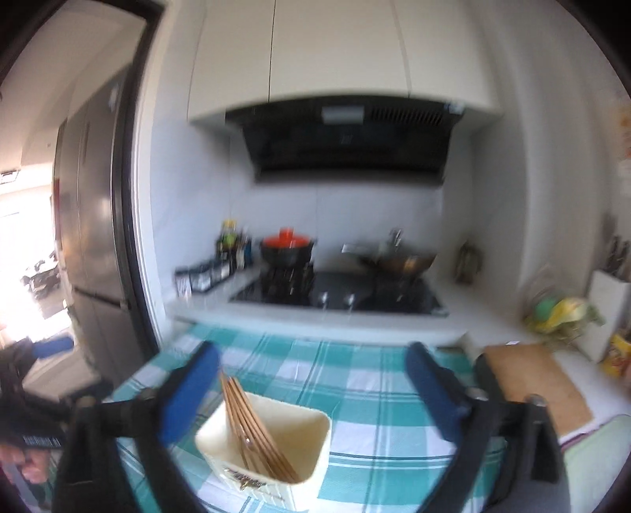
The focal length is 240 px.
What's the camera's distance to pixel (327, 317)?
Roughly 73.0cm.
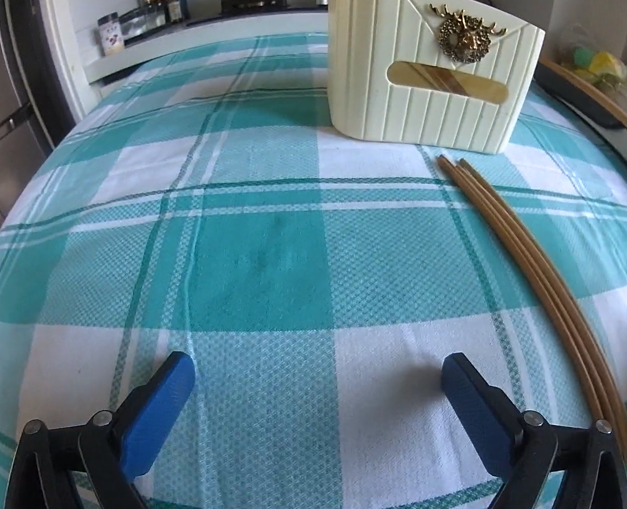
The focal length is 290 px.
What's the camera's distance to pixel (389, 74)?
Roughly 16.8cm.
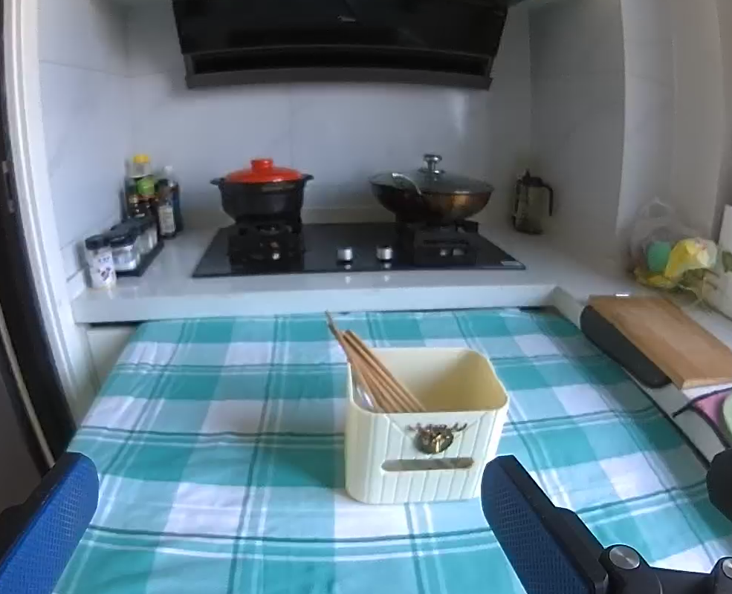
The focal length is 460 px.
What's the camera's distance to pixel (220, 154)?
Roughly 130.0cm.
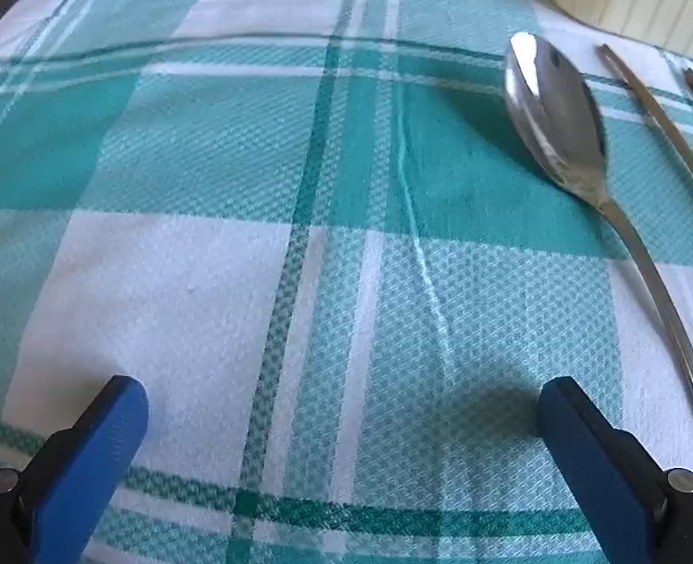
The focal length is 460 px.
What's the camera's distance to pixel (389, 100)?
Roughly 16.2cm.
